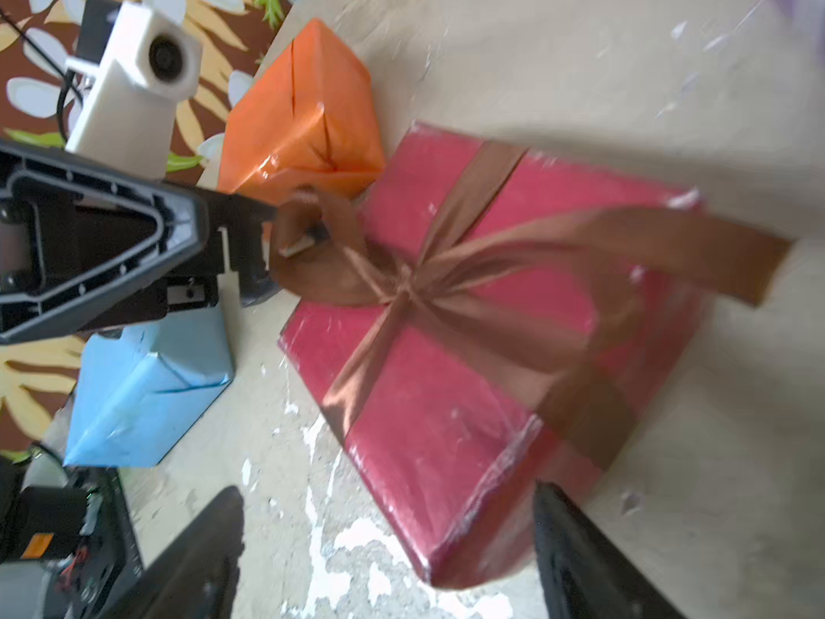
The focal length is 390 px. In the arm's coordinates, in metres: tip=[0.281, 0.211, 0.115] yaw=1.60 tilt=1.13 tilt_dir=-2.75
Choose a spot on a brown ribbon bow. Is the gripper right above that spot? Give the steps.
Brown ribbon bow: at (527, 353)
Going straight down, the gripper lands at: (446, 513)
Error right in the image ≈ 0.032 m
Error up in the image ≈ 0.038 m
Image right, in the arm's axes = (cos(yaw), sin(yaw)) = (cos(1.60), sin(1.60)) = (-0.029, 1.000)
Image up, in the arm's axes = (-sin(yaw), cos(yaw)) = (-1.000, -0.029)
Move = error right × image right + error up × image up = 0.032 × (-0.029, 1.000) + 0.038 × (-1.000, -0.029) = (-0.039, 0.031) m
Goal = tip + move = (0.281, 0.211) + (-0.039, 0.031) = (0.242, 0.242) m
Distance to move = √((-0.039)² + 0.031²) = 0.050 m
Lined up (within 0.02 m)? 0.050 ≥ 0.02, so no
